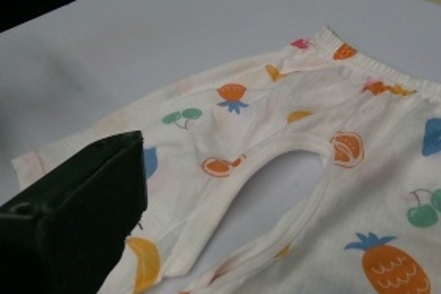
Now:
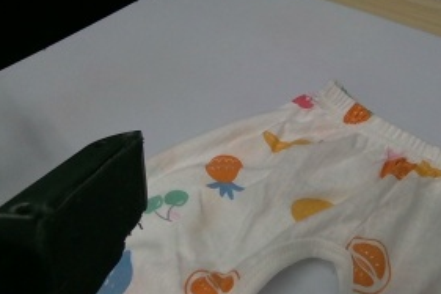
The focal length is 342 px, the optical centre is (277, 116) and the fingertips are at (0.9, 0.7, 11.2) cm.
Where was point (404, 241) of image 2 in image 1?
[375, 135]
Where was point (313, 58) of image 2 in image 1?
[309, 13]
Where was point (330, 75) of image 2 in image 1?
[324, 23]
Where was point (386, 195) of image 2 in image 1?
[364, 105]
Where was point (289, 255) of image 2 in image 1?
[285, 145]
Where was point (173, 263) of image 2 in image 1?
[191, 152]
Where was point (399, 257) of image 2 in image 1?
[370, 145]
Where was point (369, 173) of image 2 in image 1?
[352, 93]
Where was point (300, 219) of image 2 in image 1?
[294, 120]
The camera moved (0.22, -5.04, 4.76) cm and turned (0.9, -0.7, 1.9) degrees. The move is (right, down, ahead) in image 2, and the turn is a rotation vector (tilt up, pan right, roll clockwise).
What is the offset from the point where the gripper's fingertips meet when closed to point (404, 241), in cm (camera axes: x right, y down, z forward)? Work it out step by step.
In image 1: (375, 135)
Lens distortion: small
With the camera's turn undone = (375, 135) rotated by (-0.9, 0.7, -1.9) degrees = (380, 137)
Disparity in y = 137 − 241 = -104 px
Pixels from centre = 137 − 116 = 21 px
Depth = (focal length × move down − pixels from centre × move ahead) ÷ disparity = (342 × (-5.04) − 21 × 4.76) ÷ (-104) = (-1723.68 − 99.96) ÷ (-104) = -1823.64 ÷ (-104) = 17.5 cm
Right of the camera = (x − centre x) × depth ÷ focal length = (404 − 277) × 17.5 ÷ 342 = 6.5 cm
Down from the camera = (y − centre y) × depth ÷ focal length = (241 − 116) × 17.5 ÷ 342 = 6.4 cm
Offset = (right, down, depth) − fingertips = (6.5, 6.4, 17.5) − (0.9, 0.7, 11.2) = (5.6, 5.7, 6.3) cm
Between the fingers? no
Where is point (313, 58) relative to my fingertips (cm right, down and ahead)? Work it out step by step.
In image 1: (309, 13)
Lens distortion: small
With the camera's turn undone = (309, 13) rotated by (-0.9, 0.7, -1.9) degrees = (310, 18)
Disparity in y = 18 − 58 = -40 px
Pixels from centre = 18 − 116 = -98 px
Depth = (focal length × move down − pixels from centre × move ahead) ÷ disparity = (342 × (-5.04) − (-98) × 4.76) ÷ (-40) = (-1723.68 − (-466.48)) ÷ (-40) = -1257.2 ÷ (-40) = 31.4 cm
Right of the camera = (x − centre x) × depth ÷ focal length = (313 − 277) × 31.4 ÷ 342 = 3.3 cm
Down from the camera = (y − centre y) × depth ÷ focal length = (58 − 116) × 31.4 ÷ 342 = -5.3 cm
Offset = (right, down, depth) − fingertips = (3.3, -5.3, 31.4) − (0.9, 0.7, 11.2) = (2.4, -6.0, 20.2) cm
Between the fingers? no
